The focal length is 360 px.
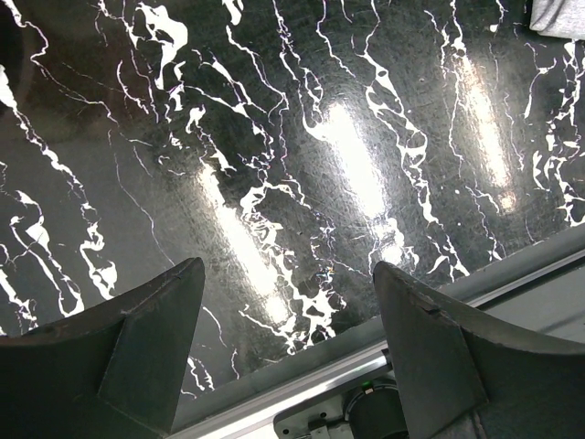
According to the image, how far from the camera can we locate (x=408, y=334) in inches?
4.26

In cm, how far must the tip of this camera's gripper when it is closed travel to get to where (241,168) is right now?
15.8

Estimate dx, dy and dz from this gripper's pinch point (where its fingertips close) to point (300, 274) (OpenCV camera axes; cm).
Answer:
(0.8, 2.7, 16.7)

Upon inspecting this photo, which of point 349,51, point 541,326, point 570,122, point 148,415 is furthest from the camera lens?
point 541,326

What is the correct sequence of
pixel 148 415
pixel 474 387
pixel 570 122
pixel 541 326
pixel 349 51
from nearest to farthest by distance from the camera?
1. pixel 474 387
2. pixel 148 415
3. pixel 349 51
4. pixel 570 122
5. pixel 541 326

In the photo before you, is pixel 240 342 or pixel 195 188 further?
pixel 240 342

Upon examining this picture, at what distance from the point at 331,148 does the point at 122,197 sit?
0.172 m

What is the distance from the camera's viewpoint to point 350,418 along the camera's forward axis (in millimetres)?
325

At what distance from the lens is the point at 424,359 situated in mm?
95

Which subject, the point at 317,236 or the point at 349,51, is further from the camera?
the point at 317,236

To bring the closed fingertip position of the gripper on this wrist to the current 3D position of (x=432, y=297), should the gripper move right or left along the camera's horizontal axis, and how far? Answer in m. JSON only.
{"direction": "right", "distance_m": 0.041}

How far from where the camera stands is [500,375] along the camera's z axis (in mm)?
60

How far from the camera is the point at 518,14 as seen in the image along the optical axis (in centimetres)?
28.2

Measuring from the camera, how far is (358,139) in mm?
293

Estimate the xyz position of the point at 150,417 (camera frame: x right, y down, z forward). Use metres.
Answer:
(-0.038, 0.052, 0.094)

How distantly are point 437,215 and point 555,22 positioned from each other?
0.169 meters

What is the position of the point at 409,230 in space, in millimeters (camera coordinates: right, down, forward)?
(103, 7, 317)

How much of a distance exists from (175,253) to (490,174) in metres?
0.282

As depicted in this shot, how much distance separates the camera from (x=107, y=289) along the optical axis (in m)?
0.300

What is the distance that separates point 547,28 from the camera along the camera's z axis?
0.902 ft

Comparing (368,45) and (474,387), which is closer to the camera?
(474,387)

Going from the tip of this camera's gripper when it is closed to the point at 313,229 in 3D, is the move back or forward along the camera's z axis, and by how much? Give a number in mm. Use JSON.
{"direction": "forward", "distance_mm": 158}

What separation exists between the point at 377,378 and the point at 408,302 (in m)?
0.270

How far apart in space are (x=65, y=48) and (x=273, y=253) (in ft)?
0.719

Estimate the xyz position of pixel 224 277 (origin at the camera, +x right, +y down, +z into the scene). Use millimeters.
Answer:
(-60, 47, 309)

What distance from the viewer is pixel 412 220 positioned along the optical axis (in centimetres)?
31.5

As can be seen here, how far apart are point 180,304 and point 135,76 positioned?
0.707ft
